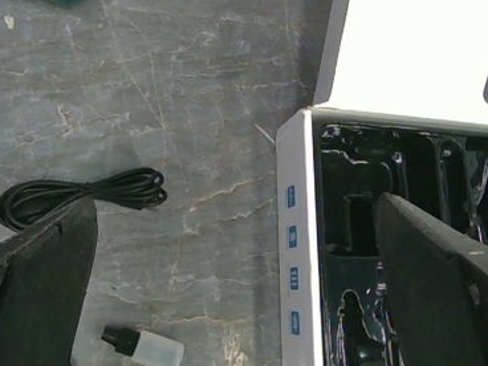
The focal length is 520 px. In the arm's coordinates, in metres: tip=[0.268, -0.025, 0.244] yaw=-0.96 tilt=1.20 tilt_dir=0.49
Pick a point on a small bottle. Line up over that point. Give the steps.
Small bottle: pixel (157, 352)
Going straight down, the gripper lands at: (140, 268)
Gap right in the picture: about 0.012 m
Gap up in the picture: about -0.055 m
Picture right, in the arm's axes = (cos(yaw), sin(yaw)) = (cos(-0.96), sin(-0.96)) = (0.574, -0.819)
Picture up, in the arm's axes = (-sin(yaw), cos(yaw)) = (0.819, 0.574)
Move = gap right * picture right + gap up * picture up = 0.012 * (0.574, -0.819) + (-0.055) * (0.819, 0.574) = (-0.038, -0.041) m
Target = tip + move = (0.268, -0.025) + (-0.038, -0.041) = (0.230, -0.066) m
Distance to move = sqrt((-0.038)^2 + (-0.041)^2) = 0.056 m
Lined up to begin with (within 0.02 m)? 0.056 >= 0.02, so no
